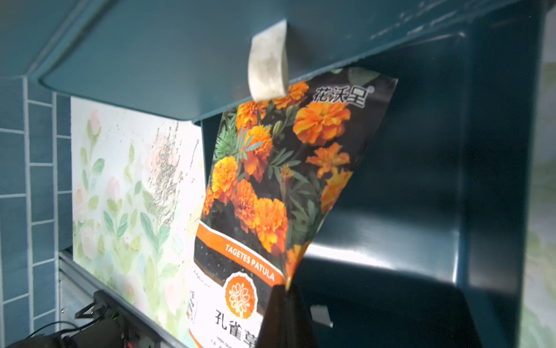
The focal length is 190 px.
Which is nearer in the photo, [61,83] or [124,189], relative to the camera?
[61,83]

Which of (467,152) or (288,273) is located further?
(467,152)

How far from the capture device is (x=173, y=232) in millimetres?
284

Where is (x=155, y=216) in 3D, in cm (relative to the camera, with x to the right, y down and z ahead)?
(-19.4, 5.3, 30.2)

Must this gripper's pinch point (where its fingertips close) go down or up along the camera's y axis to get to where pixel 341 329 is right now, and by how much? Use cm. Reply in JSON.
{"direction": "down", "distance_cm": 5.5}

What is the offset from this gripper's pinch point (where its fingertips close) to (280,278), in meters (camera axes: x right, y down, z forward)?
(0.000, -0.008, -0.003)

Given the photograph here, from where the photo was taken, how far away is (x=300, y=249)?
0.09 m

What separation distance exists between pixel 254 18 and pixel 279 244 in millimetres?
85

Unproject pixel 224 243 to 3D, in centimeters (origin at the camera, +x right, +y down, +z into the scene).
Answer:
(-3.4, 3.6, 12.0)

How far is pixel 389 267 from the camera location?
158mm

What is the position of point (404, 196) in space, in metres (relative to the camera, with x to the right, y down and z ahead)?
(0.096, 0.012, 0.151)

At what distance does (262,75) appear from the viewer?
67 millimetres

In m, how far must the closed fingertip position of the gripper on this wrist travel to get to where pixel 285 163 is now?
0.06

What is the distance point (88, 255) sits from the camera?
1.374 feet

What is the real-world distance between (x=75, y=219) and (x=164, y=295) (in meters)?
0.34

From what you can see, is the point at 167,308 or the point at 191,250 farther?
the point at 167,308

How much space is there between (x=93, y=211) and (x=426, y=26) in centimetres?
55.4

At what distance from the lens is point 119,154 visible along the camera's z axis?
1.121 ft

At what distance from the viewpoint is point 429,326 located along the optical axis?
0.483 ft

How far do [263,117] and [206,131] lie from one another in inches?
2.52

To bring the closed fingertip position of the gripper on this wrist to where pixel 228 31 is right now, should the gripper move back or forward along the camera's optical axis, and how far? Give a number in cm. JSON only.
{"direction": "back", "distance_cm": 2.7}

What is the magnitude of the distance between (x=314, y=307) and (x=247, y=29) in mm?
175

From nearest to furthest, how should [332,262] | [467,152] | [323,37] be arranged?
[323,37], [467,152], [332,262]

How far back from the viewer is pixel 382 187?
0.16 m

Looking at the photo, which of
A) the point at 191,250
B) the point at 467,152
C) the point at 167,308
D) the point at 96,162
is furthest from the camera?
the point at 96,162

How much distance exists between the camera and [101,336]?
30.9 cm
